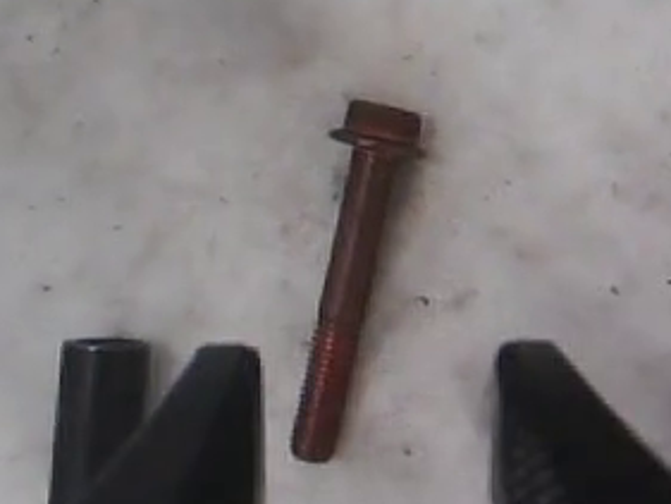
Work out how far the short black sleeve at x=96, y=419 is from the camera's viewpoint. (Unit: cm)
24 cm
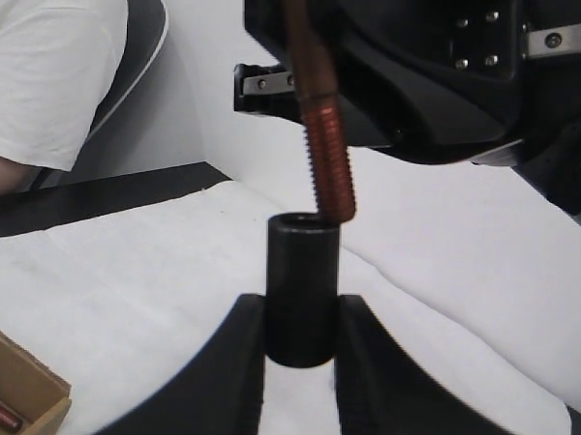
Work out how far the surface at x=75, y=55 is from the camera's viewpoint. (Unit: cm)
54 cm
